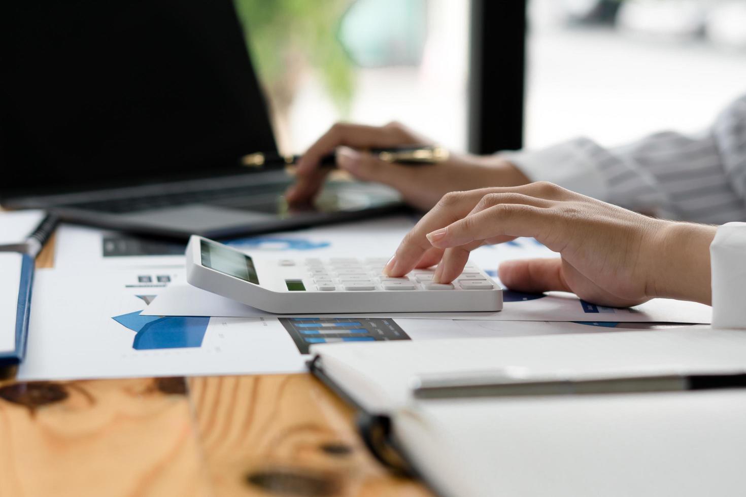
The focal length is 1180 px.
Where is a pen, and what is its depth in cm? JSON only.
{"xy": [381, 152], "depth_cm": 87.0}
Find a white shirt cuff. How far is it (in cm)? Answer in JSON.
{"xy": [563, 168], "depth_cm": 84.1}
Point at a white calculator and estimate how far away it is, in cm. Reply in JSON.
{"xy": [332, 284], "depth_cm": 60.7}
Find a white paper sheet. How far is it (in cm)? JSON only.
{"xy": [188, 344], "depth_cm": 55.6}
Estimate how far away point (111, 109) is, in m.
0.882
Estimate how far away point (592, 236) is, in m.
0.596
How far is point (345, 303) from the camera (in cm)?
59.9
